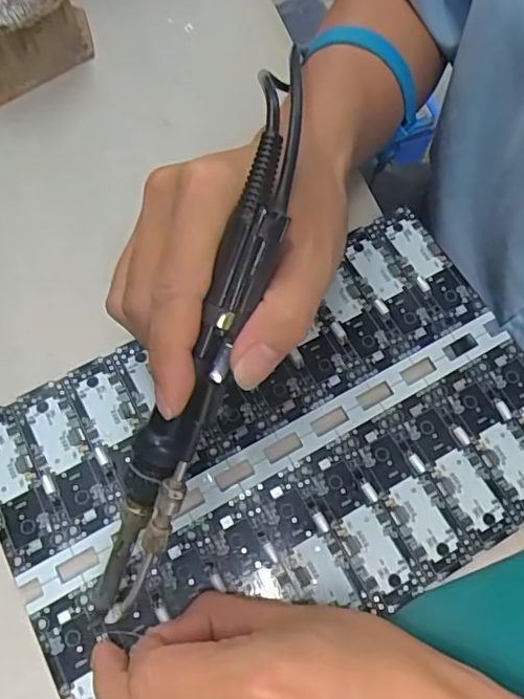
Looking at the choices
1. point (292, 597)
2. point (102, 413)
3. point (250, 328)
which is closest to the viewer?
point (250, 328)

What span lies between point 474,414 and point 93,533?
0.20m

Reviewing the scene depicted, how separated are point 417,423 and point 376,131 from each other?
164 mm

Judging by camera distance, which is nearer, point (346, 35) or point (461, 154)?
point (346, 35)

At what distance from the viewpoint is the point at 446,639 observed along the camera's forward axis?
0.28 metres

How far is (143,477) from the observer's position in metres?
0.23

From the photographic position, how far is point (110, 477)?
11.28 inches

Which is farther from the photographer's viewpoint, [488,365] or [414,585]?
[488,365]

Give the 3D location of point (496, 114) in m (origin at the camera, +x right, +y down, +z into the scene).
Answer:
(0.132, -0.132, 0.327)

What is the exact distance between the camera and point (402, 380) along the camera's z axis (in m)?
0.31

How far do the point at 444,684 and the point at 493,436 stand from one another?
0.402 ft

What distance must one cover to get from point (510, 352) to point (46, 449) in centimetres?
24.7

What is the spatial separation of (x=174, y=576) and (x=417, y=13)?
13.65 inches

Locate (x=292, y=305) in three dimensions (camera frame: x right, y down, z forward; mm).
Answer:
(12, -17, 219)

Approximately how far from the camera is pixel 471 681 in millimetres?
228

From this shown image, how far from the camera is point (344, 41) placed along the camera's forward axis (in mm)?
321

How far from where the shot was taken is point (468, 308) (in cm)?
32.4

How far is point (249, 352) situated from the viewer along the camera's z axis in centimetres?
21.5

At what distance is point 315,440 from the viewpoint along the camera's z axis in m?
0.30

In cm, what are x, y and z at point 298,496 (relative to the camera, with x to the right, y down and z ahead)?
(1.8, 7.1, 28.7)

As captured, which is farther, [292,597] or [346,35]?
[346,35]

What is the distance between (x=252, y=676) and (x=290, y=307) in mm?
126

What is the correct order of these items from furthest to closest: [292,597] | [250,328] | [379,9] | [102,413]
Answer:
[379,9]
[102,413]
[292,597]
[250,328]
